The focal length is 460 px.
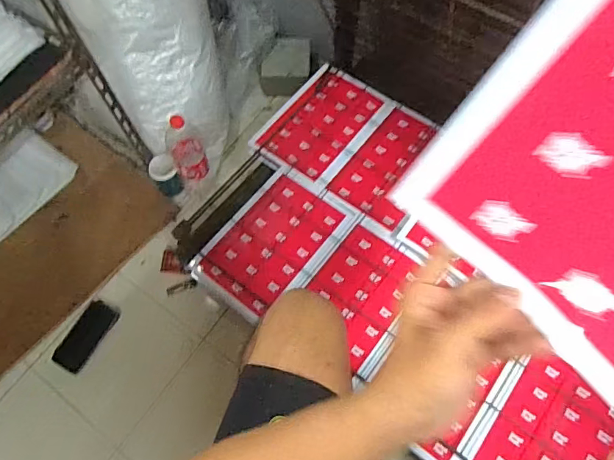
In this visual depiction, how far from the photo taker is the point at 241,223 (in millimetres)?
1063

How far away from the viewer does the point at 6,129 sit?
0.837 m

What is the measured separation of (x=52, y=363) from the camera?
1088mm

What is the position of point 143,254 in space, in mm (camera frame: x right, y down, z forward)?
(-443, 67, 1217)

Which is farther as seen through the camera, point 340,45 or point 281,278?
point 340,45

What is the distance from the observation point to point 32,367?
1.089 metres

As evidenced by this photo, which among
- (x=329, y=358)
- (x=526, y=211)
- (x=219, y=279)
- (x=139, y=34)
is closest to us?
(x=526, y=211)

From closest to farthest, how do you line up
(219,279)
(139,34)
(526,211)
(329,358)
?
1. (526,211)
2. (329,358)
3. (219,279)
4. (139,34)

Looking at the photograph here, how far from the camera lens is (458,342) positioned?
27.3 centimetres

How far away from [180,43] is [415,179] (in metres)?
1.033

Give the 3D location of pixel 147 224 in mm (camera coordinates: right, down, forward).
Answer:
(-443, -15, 1244)

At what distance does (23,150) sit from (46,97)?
1.529ft

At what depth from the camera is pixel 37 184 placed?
1.234 m

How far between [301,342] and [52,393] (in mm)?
838

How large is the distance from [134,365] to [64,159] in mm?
640

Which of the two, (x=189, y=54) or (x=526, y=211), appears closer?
(x=526, y=211)

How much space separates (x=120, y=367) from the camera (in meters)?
1.102

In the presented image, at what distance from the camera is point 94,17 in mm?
1082

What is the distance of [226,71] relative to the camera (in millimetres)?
1411

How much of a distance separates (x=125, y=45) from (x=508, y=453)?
3.989 feet

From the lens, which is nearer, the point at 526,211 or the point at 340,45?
the point at 526,211

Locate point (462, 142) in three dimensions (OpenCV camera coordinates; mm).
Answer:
(91, -52, 280)

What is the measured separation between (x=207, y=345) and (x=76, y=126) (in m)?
0.789
